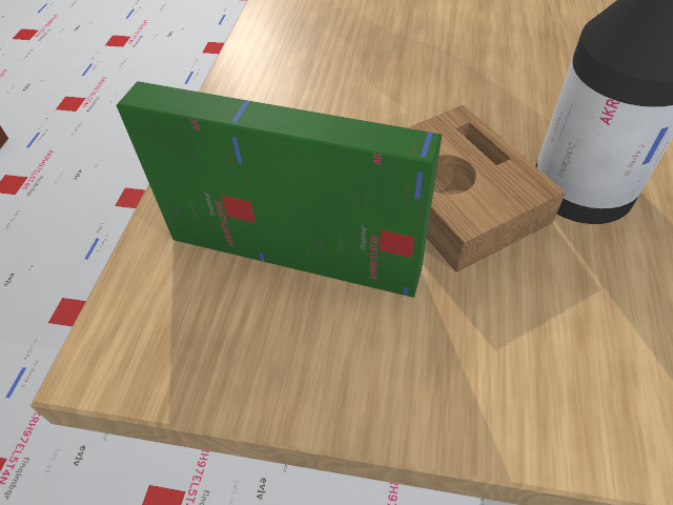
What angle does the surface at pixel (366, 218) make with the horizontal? ~90 deg
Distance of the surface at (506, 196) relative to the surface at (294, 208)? ~131 millimeters
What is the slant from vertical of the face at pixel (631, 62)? ~34 deg
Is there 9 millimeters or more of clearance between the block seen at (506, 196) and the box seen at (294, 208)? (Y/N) Y
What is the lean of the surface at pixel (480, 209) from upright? ~90 deg
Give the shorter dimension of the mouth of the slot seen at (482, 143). ~12 millimeters
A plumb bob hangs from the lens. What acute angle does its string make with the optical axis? ~38 deg
